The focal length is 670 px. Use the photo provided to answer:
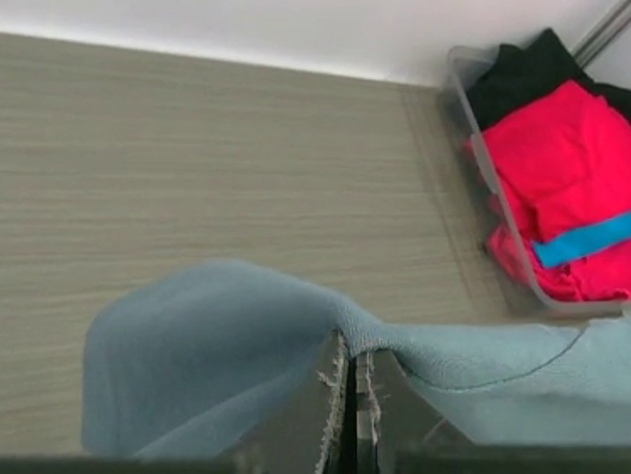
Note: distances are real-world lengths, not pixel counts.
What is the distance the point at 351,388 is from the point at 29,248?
0.595m

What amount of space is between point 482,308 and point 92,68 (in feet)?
1.780

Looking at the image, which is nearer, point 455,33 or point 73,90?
point 73,90

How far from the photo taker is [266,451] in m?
0.080

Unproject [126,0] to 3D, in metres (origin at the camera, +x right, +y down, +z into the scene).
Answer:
(-0.214, -0.268, 0.783)

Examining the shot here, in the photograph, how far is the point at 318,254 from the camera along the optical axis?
30.19 inches

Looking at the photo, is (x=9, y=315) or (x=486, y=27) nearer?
(x=9, y=315)

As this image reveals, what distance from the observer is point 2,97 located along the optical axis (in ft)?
2.331

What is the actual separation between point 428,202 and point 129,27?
0.429 metres

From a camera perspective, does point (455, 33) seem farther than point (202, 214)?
Yes

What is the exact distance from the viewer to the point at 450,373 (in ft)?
0.490

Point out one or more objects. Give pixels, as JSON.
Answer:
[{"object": "cloth", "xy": [252, 341]}]

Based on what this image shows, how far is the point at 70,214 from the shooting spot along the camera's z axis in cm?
67.3

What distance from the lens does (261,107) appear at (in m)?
0.851

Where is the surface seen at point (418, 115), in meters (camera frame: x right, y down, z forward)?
(0.152, -0.177, 0.972)

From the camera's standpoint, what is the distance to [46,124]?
71.5 cm

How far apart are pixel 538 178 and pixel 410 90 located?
24.1cm

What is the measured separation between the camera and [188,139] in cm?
77.9
